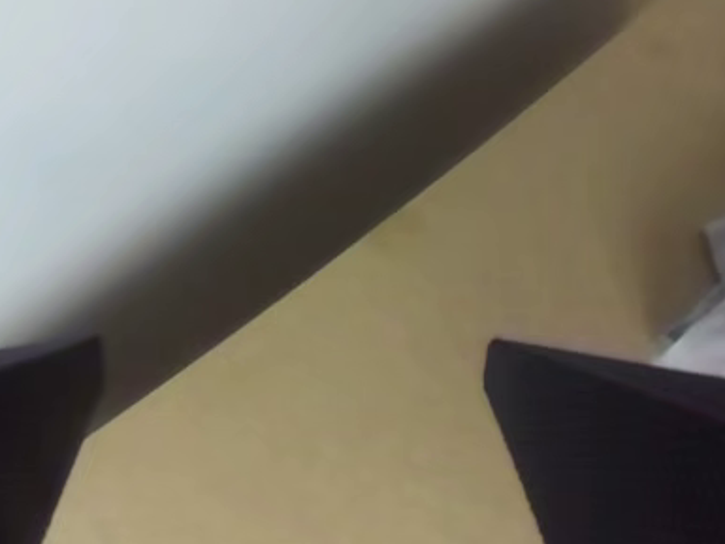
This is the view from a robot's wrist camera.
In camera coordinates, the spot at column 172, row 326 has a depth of 29 in.
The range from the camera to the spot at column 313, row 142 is 27 in.
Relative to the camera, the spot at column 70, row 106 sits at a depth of 18 in.
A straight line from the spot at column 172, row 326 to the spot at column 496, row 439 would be 18 in long.
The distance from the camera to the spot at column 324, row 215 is 31 in.
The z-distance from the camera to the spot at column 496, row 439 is 15 in.
